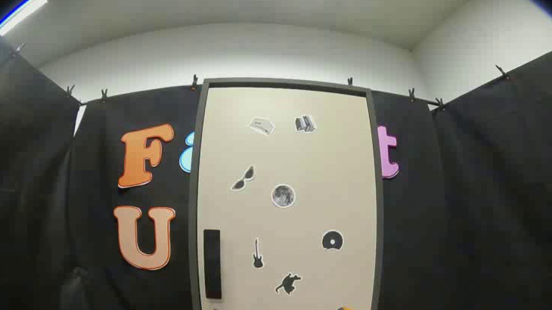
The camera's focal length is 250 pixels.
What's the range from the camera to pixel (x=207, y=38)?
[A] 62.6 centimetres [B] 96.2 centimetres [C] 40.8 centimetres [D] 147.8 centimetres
D
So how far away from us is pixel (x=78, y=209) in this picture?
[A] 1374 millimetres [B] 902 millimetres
B
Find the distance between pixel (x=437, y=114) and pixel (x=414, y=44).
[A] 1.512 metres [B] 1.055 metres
B
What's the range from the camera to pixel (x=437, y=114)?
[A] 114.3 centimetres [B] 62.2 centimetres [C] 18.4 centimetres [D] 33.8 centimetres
A
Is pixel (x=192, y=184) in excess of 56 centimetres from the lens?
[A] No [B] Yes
A
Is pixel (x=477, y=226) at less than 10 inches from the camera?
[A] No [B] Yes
A
